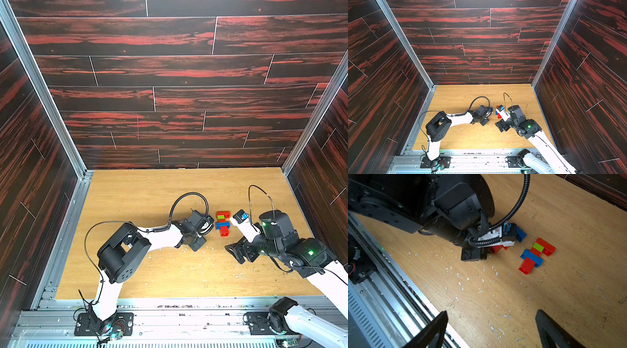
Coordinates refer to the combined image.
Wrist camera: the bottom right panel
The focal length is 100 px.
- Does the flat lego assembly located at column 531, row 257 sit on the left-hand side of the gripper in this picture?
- no
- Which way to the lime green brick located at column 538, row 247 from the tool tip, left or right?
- right
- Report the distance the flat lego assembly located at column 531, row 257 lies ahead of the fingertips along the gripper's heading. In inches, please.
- roughly 8.3 inches
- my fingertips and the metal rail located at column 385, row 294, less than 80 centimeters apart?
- yes
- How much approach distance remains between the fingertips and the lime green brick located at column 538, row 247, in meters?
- roughly 0.234 meters
